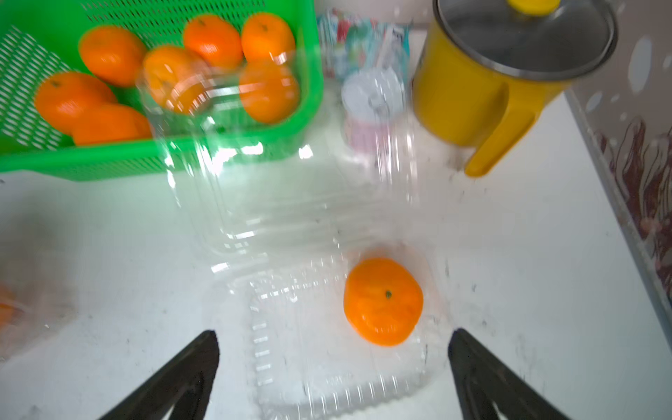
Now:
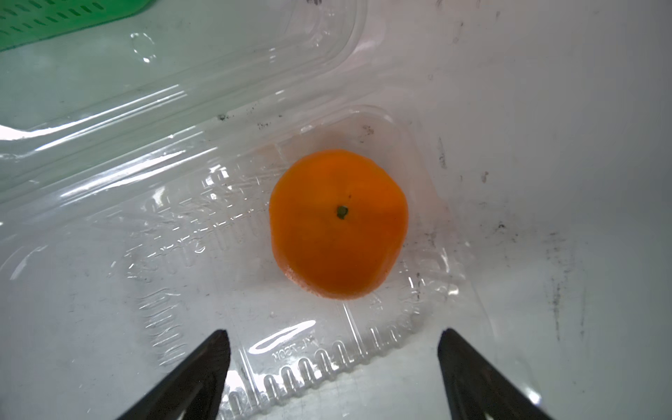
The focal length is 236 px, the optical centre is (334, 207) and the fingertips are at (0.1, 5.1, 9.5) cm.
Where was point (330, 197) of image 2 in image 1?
[382, 285]
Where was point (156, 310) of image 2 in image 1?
[259, 332]
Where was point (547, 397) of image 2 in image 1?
out of view
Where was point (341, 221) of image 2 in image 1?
[387, 299]
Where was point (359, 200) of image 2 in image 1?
[398, 290]
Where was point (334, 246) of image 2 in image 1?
[382, 312]
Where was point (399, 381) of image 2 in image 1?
out of view
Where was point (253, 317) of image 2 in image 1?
[316, 352]
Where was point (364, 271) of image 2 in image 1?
[397, 330]
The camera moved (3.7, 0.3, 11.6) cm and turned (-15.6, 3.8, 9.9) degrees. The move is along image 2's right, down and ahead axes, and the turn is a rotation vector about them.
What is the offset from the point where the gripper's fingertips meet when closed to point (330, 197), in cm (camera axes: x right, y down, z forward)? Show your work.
Same point in image 1: (382, 285)
Lens distortion: small
Corrected for the turn = (382, 285) rotated by (15.6, -3.8, -9.9) degrees = (371, 210)
Parallax in x = 371 - 330 = 41 px
Pixels from centre = 371 - 334 = 37 px
Depth = (focal length * move right - pixels from centre * move ahead) / parallax = (236 * 3.7 - 37 * 11.6) / 41 = (873.2 - 429.2) / 41 = 444 / 41 = 10.8 cm
Right of the camera = (x - centre x) * depth / focal length = (330 - 334) * 10.8 / 236 = -0.2 cm
Down from the camera = (y - centre y) * depth / focal length = (197 - 207) * 10.8 / 236 = -0.5 cm
Offset = (right, down, depth) - fingertips = (-0.2, -0.5, 10.8) - (0.1, 5.1, 9.5) = (-0.3, -5.6, 1.3) cm
Between the fingers? no
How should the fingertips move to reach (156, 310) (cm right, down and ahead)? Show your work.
Same point in image 1: (259, 332)
Lens distortion: small
Corrected for the turn = (259, 332) rotated by (15.6, -3.8, -9.9) degrees = (266, 271)
Parallax in x = 266 - 156 = 110 px
Pixels from centre = 266 - 334 = -68 px
Depth = (focal length * move right - pixels from centre * move ahead) / parallax = (236 * 3.7 - (-68) * 11.6) / 110 = (873.2 - (-788.8)) / 110 = 1662 / 110 = 15.1 cm
Right of the camera: about -11.4 cm
Down from the camera: about 6.2 cm
Offset = (right, down, depth) - fingertips = (-11.4, 6.2, 15.1) - (0.1, 5.1, 9.5) = (-11.5, 1.1, 5.6) cm
Between the fingers? no
